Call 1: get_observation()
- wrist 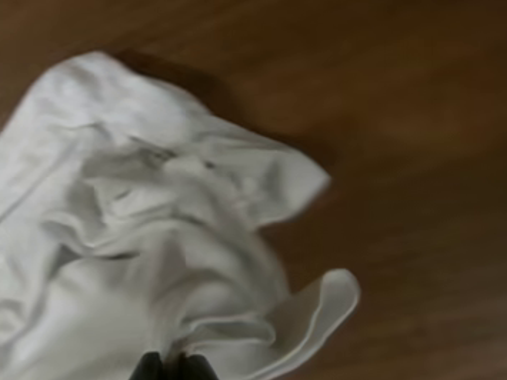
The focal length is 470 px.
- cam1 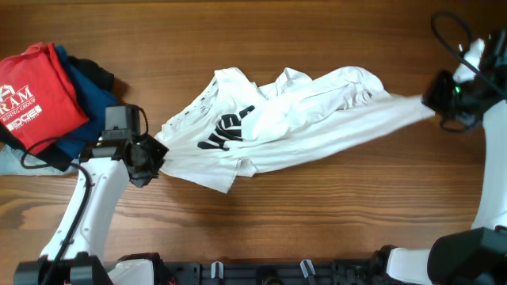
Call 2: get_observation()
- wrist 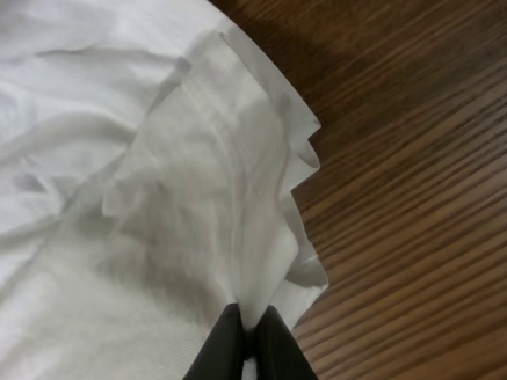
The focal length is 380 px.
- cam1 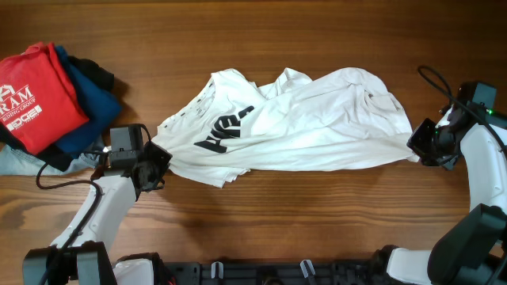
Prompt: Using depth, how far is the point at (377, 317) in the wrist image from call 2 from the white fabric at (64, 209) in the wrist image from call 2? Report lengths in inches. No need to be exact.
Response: 6

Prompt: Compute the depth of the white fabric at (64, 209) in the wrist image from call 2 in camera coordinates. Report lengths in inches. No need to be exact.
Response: 7

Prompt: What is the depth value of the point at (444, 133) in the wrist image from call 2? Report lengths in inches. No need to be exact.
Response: 6

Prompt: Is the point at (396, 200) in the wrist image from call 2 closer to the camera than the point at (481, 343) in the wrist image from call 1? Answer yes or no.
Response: yes

